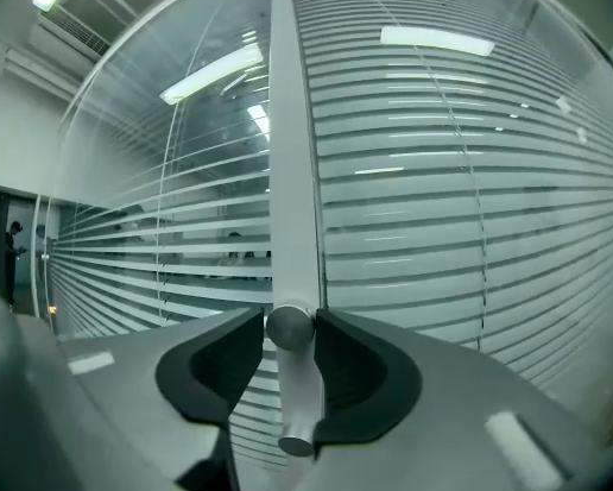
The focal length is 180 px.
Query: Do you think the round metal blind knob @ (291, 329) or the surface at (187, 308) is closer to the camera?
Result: the round metal blind knob @ (291, 329)
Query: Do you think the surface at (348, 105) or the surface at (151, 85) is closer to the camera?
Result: the surface at (348, 105)
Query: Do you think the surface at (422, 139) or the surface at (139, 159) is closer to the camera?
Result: the surface at (422, 139)
